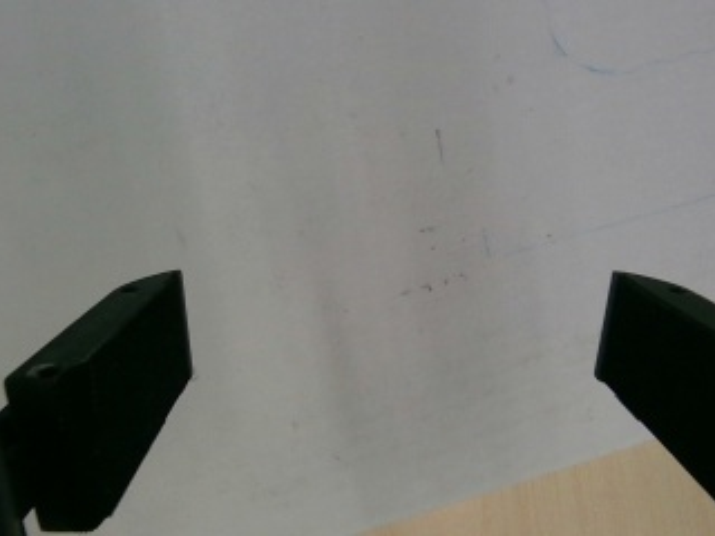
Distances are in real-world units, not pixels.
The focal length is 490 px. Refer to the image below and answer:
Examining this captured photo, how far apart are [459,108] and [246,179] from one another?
0.102m

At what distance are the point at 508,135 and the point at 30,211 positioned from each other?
0.706 ft

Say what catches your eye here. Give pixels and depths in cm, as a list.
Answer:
- white sheet (345, 168): 22.0 cm

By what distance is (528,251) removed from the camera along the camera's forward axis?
0.787 feet

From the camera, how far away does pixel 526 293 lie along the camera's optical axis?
0.797 ft

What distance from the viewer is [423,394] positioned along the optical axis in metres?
0.242

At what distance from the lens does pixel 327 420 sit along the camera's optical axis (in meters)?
0.235

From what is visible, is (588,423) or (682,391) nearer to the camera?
(682,391)

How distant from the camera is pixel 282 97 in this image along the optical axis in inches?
8.31

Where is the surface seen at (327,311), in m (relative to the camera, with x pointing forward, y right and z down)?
(0.228, -0.014, 0.020)

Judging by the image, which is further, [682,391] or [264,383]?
[264,383]

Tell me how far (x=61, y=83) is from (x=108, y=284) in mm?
86

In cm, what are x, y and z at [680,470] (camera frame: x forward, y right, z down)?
(27.5, 18.2, 11.4)

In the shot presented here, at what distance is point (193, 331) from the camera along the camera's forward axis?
0.219 meters

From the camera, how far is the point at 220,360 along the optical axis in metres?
0.223

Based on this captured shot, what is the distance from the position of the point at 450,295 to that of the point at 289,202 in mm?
89

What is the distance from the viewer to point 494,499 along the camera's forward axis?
261 mm

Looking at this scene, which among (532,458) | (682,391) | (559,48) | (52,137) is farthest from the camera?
(532,458)
